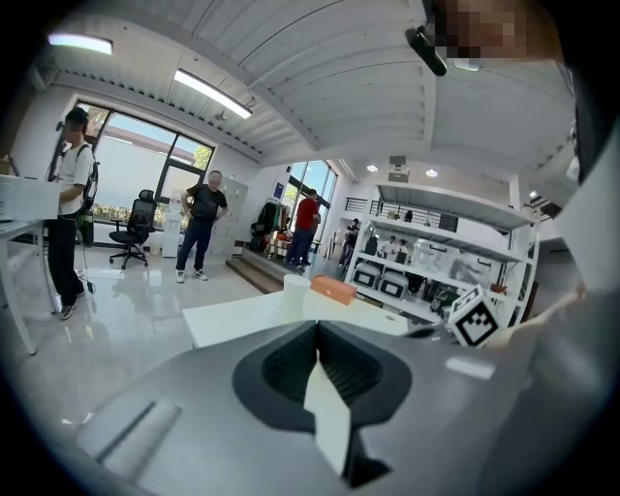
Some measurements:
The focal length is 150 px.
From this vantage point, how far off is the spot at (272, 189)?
4076mm from the camera.
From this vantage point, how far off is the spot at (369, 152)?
2031mm from the camera.
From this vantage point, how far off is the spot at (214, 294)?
1730mm from the camera.
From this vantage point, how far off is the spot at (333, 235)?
6251mm from the camera.
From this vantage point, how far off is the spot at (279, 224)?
3991mm from the camera.
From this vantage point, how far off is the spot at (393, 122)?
1485mm from the camera.
